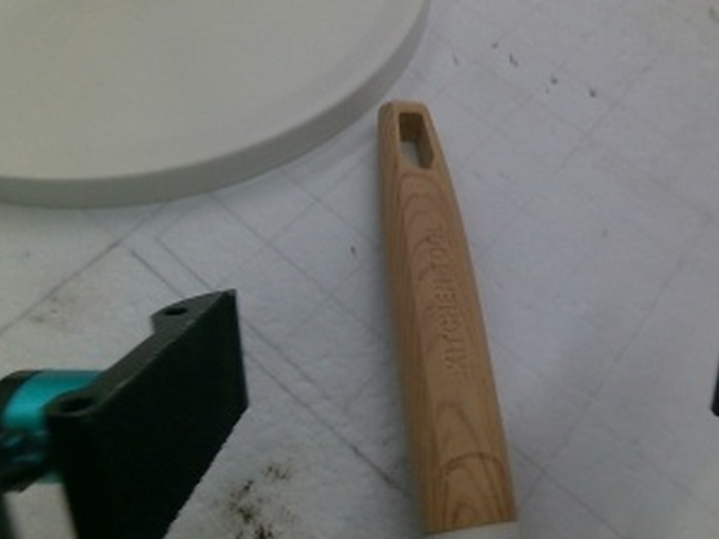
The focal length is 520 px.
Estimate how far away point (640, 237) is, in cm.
16.0
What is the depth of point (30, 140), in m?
0.143
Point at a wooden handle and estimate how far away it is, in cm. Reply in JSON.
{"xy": [450, 403], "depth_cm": 11.3}
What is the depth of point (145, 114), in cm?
15.0
